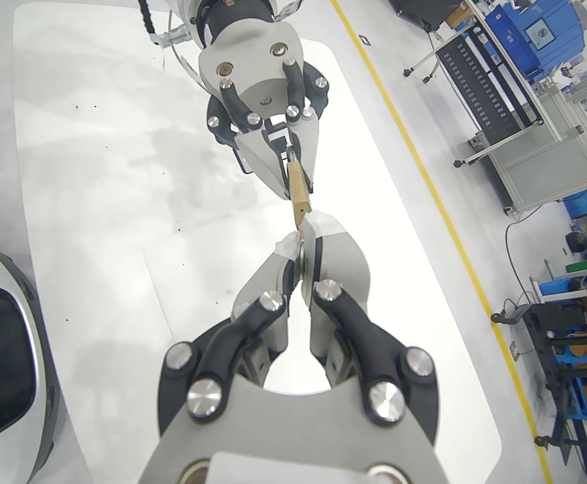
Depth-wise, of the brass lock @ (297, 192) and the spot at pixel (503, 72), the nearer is the brass lock @ (297, 192).
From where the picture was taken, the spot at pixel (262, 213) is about 356 mm away.
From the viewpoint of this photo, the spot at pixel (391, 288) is 438 mm away.
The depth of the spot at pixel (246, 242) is 333 mm.
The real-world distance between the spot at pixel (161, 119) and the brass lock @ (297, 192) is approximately 300 mm.
